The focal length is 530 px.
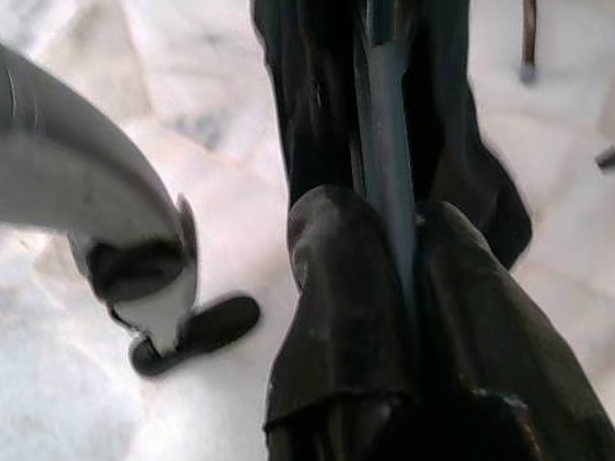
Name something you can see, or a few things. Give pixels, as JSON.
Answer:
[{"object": "hanger bar", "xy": [384, 97]}]

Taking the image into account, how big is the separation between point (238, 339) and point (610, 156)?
0.674 meters

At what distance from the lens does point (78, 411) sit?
741mm

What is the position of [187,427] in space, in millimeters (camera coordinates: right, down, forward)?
(-163, 267, 714)

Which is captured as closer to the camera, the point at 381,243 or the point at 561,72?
the point at 381,243

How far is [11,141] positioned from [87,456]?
0.608 metres

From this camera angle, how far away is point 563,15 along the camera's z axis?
3.435ft

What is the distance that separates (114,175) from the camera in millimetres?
311

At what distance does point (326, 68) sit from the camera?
118mm

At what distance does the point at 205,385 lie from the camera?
0.737m

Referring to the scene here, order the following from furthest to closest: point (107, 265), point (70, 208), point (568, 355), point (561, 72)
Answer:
point (561, 72), point (107, 265), point (70, 208), point (568, 355)

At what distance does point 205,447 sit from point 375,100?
69.9cm

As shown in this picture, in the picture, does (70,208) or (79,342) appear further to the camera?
(79,342)

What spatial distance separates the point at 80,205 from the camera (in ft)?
0.995

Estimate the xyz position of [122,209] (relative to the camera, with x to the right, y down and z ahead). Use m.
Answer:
(-0.116, -0.013, 0.336)

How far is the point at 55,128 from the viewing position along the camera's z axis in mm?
263

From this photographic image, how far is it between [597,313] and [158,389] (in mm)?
636

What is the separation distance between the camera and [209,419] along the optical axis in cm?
71.6
